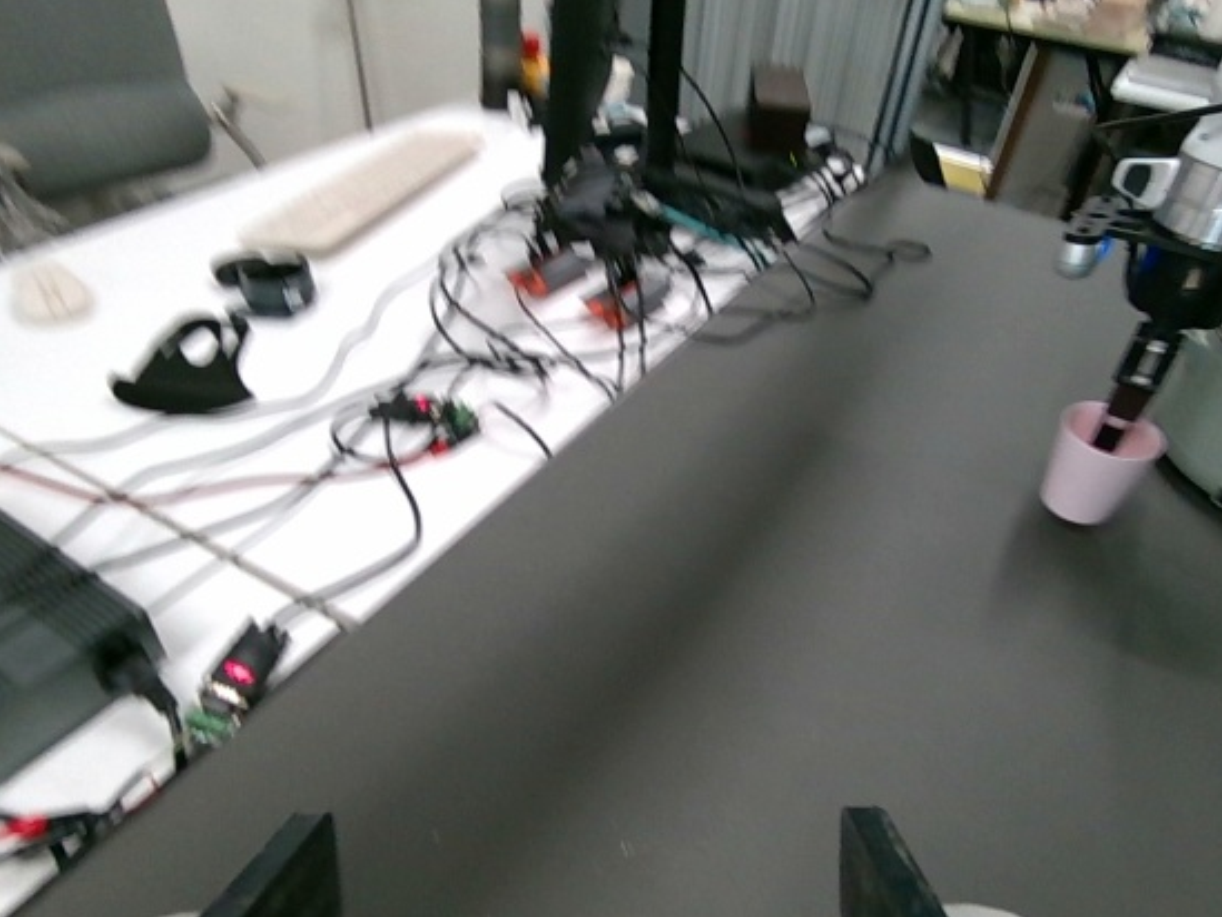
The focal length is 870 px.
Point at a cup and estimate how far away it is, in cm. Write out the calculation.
Location: (1087, 486)
Endpoints: (1054, 450), (1136, 483)
Span in pixels = sqrt((1136 - 1054)**2 + (483 - 450)**2) = 88 px
Real span ~ 7.0 cm
Depth = focal length * real span / span in pixels = 870 * 7.0 / 88 = 69.2 cm
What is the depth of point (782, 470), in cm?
77.8
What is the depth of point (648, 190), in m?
1.060
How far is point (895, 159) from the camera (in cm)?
135.8
